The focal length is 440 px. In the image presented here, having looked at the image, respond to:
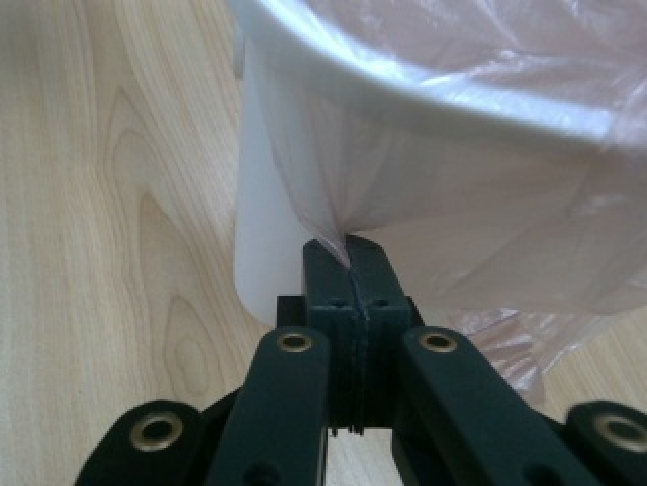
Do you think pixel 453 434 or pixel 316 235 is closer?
pixel 453 434

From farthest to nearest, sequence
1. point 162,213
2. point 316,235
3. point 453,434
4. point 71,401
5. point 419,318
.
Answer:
point 162,213 > point 71,401 > point 316,235 > point 419,318 > point 453,434

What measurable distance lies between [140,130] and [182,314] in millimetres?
107

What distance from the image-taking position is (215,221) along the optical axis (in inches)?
8.60

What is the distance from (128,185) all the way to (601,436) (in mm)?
216

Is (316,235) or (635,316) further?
(635,316)

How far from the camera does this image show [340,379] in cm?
8.0

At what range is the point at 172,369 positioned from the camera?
0.600 ft

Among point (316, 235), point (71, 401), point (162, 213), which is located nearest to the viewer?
point (316, 235)

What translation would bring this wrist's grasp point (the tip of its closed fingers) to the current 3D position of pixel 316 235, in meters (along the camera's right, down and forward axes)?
(-0.005, -0.008, 0.006)

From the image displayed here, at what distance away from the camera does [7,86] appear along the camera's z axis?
227mm

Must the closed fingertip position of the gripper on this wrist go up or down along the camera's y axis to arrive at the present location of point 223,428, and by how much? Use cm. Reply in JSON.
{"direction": "down", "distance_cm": 2.0}

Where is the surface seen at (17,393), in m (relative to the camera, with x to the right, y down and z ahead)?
(-0.120, 0.059, 0.165)

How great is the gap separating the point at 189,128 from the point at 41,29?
11.1 cm

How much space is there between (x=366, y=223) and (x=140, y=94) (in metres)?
0.190

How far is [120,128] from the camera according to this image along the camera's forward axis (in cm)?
23.1

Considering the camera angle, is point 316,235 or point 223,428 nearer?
point 223,428

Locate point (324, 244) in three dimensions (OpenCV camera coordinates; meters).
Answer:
(0.000, 0.000, 0.112)

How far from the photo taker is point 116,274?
19.5 centimetres

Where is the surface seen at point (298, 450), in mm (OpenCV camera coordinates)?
(-3, 24, 50)

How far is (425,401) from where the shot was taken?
0.062 metres

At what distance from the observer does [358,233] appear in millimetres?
119

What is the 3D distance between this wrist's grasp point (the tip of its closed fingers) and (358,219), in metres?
0.014

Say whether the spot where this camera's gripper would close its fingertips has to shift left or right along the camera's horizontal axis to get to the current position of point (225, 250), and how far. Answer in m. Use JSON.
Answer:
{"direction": "left", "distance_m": 0.051}

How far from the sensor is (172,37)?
26.9 centimetres

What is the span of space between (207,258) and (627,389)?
0.222 metres

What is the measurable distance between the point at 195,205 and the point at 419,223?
0.139 metres
